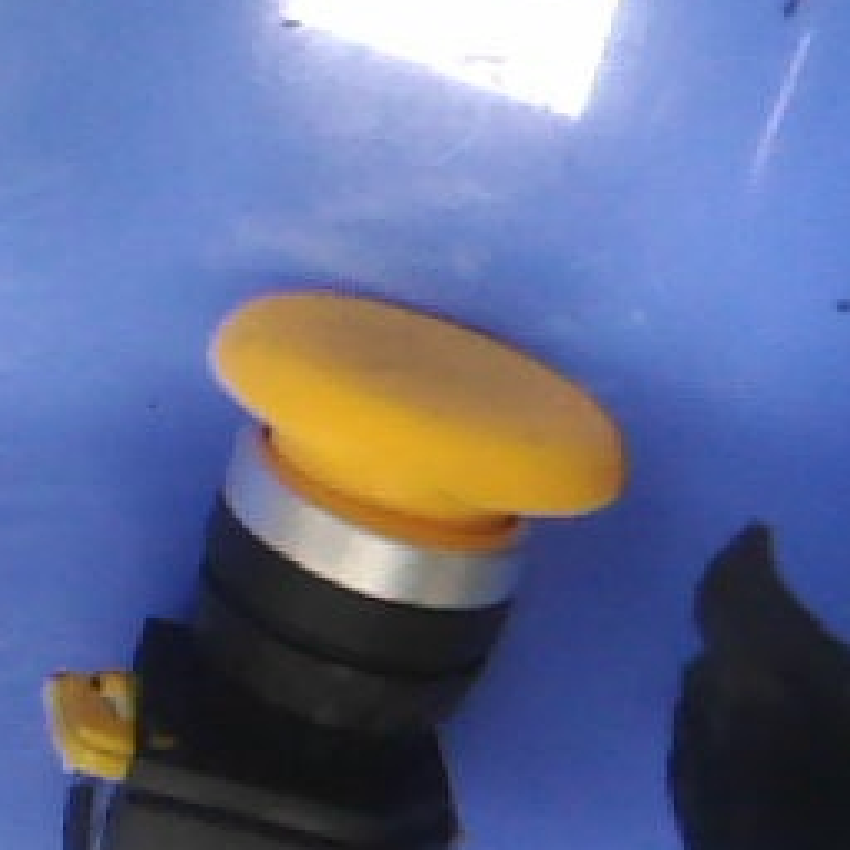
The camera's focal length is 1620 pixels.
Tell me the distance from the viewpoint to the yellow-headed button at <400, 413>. 13.6 centimeters
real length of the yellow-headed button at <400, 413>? 3.7 centimeters
